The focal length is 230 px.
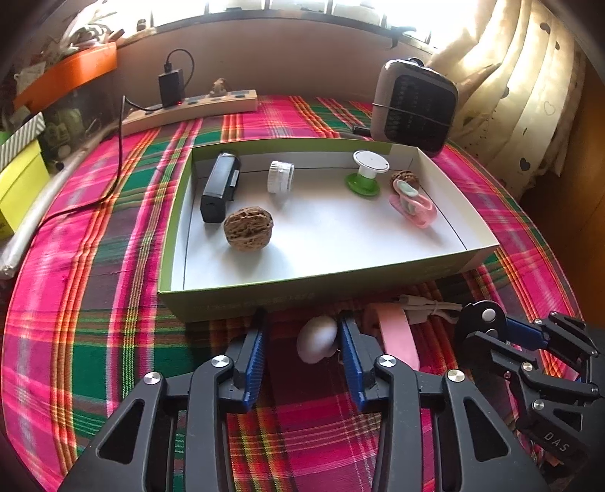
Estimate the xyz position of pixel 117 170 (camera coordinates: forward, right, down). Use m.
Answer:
(0.212, -0.236, -0.110)

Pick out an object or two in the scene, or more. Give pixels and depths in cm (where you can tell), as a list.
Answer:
- small white egg-shaped plastic knob (318,343): 10.4 cm
- tablecloth (95,242)
- black oblong case (220,187): 15.4 cm
- green-sided cardboard tray (265,299): 11.4 cm
- pink band (397,333)
- white ribbed cap (281,177): 17.7 cm

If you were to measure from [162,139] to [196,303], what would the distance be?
293 mm

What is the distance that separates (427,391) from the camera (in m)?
0.064

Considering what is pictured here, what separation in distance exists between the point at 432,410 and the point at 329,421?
0.186ft

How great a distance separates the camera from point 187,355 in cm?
11.1

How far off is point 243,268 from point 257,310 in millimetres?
37

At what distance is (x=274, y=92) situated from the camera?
17.71 inches

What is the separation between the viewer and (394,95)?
0.725ft

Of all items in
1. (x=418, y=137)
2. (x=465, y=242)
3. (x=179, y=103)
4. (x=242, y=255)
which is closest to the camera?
(x=242, y=255)

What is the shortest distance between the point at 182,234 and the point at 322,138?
14.9cm

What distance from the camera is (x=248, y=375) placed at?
75 millimetres

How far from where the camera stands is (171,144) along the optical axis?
25.0cm

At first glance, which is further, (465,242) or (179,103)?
(179,103)

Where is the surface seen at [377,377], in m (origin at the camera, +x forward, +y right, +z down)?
(0.074, 0.027, 0.044)

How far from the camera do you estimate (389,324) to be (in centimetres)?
11.2

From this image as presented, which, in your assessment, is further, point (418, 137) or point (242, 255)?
point (418, 137)

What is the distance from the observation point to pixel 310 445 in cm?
8.9
